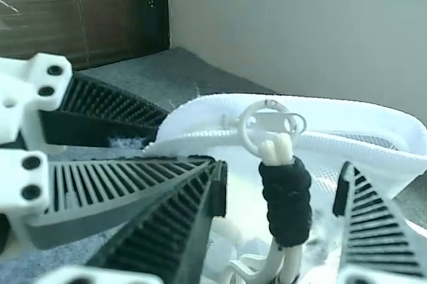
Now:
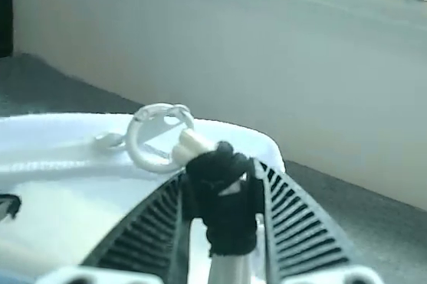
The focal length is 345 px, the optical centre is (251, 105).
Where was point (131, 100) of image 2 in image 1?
[263, 86]
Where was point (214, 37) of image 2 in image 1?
[345, 24]
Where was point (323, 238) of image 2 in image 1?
on the gripper
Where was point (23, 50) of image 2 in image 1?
[177, 44]
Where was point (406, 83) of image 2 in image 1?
out of view
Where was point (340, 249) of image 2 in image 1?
on the gripper
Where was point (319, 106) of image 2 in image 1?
out of view
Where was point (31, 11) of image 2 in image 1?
[183, 11]
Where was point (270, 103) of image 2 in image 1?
[408, 92]
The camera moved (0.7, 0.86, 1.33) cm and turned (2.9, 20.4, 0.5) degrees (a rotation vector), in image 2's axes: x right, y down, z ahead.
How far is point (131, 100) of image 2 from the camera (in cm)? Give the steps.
In image 1: (263, 86)
Lens distortion: small
Corrected for the turn = (263, 86) rotated by (-2.9, -20.4, -0.5) degrees = (136, 104)
Parallax in x = 136 - 131 = 5 px, too small to triangulate
Depth by eye: about 62.7 cm
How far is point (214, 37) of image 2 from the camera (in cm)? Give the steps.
In image 1: (345, 24)
Lens distortion: small
Corrected for the turn = (345, 24) rotated by (-2.9, -20.4, -0.5) degrees = (219, 44)
Parallax in y = 44 - 37 = 7 px, too small to triangulate
Depth by eye: about 52.5 cm
